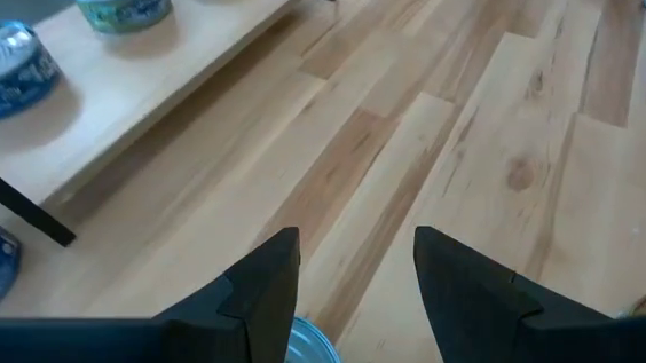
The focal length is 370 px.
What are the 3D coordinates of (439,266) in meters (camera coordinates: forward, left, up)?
(0.088, -0.028, -0.020)

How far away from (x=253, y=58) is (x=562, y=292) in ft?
1.150

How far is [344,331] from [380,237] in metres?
0.071

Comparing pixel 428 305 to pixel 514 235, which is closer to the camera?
pixel 428 305

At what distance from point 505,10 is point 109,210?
1.563 ft

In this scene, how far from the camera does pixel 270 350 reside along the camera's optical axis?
0.240ft

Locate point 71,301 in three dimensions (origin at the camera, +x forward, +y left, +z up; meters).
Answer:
(0.251, 0.170, -0.082)

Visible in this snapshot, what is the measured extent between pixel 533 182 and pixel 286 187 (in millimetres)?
197

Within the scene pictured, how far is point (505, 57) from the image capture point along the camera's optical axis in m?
0.390

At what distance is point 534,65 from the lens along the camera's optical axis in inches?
14.97

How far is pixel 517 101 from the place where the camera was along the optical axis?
0.350 m

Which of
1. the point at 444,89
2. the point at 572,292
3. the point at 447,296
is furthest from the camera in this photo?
the point at 444,89

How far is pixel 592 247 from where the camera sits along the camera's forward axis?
258 mm

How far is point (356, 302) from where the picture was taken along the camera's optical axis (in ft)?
0.798

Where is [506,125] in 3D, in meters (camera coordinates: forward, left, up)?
(0.332, -0.166, 0.051)

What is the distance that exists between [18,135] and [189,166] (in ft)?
0.412

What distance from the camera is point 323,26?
0.436 metres

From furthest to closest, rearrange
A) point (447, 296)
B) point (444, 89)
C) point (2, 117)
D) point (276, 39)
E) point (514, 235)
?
point (276, 39), point (444, 89), point (2, 117), point (514, 235), point (447, 296)

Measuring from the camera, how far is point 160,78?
31.9 centimetres

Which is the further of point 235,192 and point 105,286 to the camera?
point 235,192

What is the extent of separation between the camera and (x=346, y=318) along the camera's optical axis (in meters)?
0.238

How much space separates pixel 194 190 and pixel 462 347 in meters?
0.262

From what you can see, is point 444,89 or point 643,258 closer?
point 643,258
